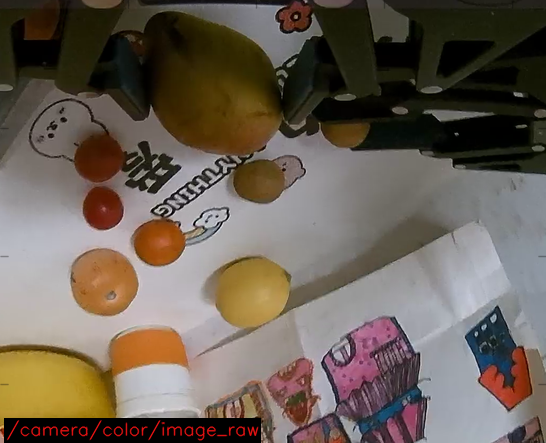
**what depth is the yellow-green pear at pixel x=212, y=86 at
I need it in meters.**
0.118 m

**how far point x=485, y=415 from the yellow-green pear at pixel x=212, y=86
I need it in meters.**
0.296 m

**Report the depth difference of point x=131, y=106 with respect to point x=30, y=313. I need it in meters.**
-0.179 m

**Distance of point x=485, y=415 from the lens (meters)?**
0.246 m

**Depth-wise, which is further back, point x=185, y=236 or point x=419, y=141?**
point x=185, y=236

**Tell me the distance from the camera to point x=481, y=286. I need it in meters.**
0.289 m

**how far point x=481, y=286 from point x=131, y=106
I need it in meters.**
0.291 m

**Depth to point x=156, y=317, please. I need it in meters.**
0.366 m

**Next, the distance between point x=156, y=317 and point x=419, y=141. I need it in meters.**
0.289 m

